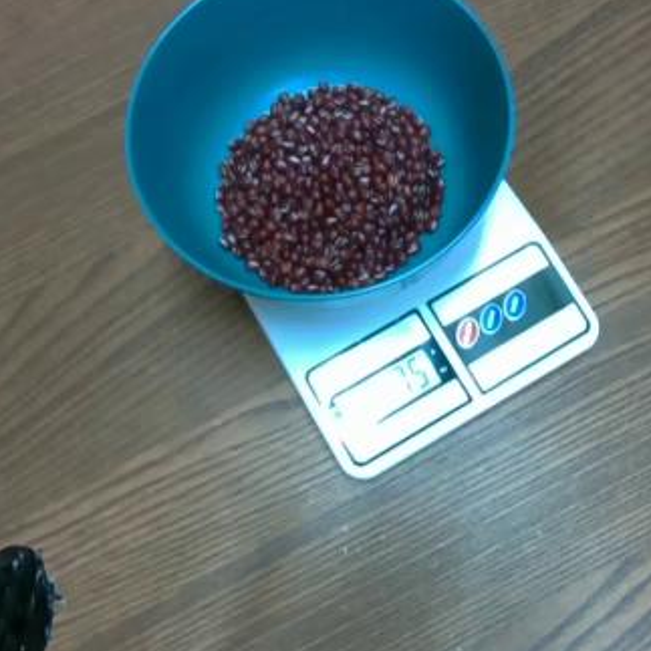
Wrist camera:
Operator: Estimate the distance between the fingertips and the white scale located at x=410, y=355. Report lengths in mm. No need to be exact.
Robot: 245
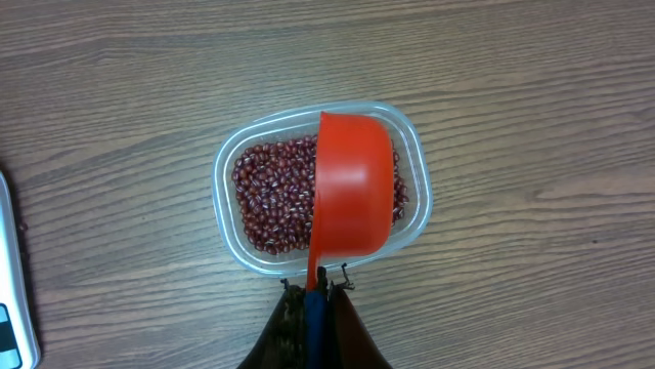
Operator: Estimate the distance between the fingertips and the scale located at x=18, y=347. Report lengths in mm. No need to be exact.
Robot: 315
